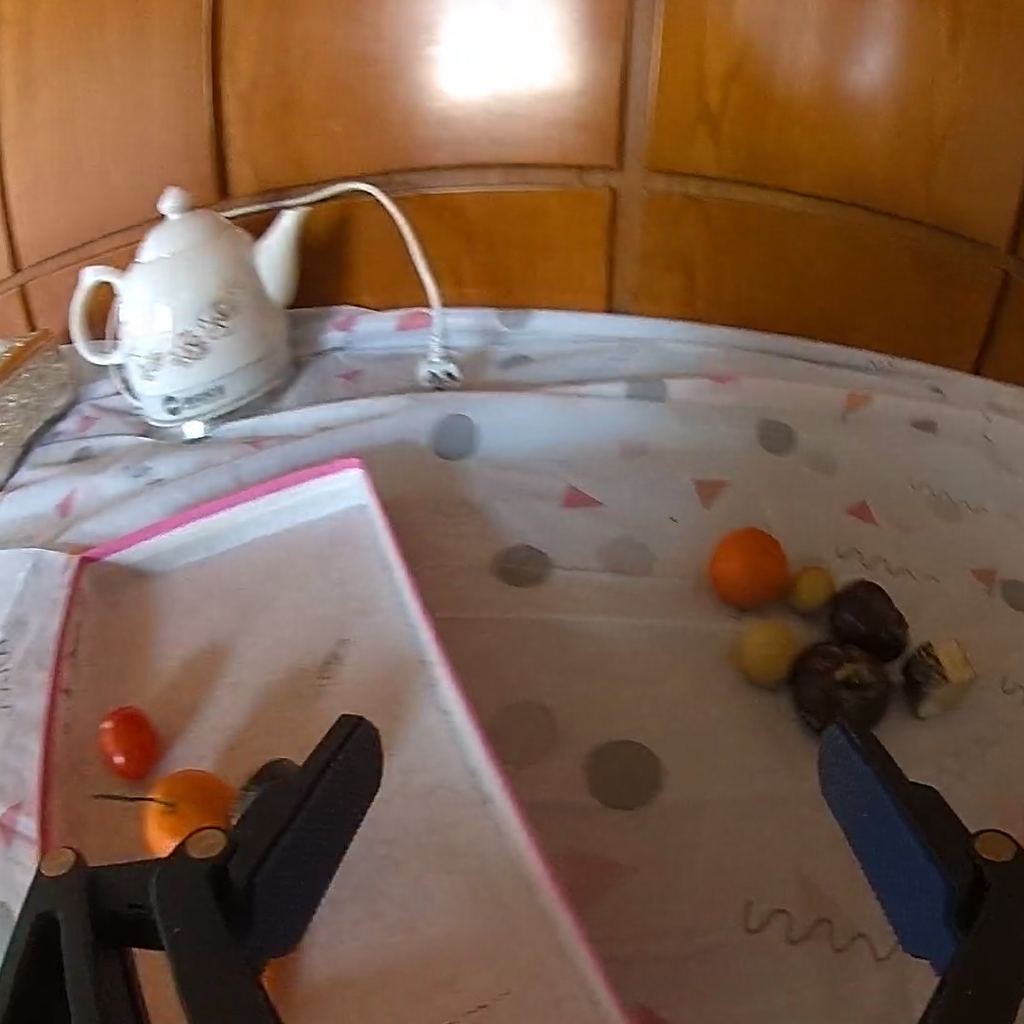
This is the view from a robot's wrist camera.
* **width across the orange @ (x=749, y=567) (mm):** 37
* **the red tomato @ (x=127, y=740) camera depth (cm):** 17.1
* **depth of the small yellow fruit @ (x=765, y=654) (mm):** 243
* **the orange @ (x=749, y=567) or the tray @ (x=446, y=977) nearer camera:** tray
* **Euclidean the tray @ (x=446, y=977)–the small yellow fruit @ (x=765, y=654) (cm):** 17.8
